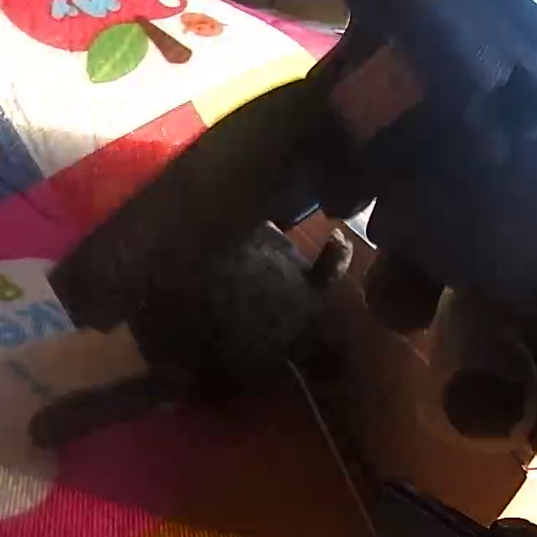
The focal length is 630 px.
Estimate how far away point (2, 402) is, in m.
0.21
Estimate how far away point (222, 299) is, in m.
0.21
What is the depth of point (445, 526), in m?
0.11
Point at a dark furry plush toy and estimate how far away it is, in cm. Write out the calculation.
Pixel: (226, 328)
Opposite edges: (30, 434), (350, 260)
Size in pixels = √((350 − 30)² + (434 − 260)²) = 364 px
Real size ≈ 12.7 cm
Distance from the camera = focal length × real size / size in pixels = 630 × 12.7 / 364 = 22.0 cm
